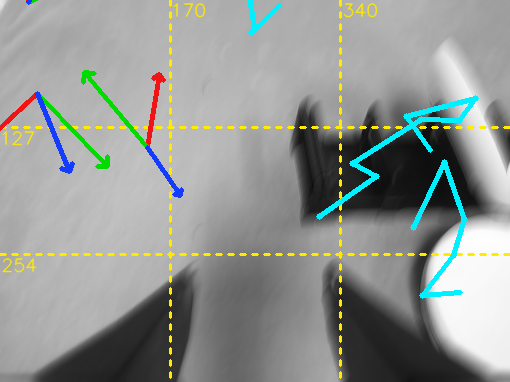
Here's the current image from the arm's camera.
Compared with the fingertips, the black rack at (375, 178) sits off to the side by 14.0 cm right.
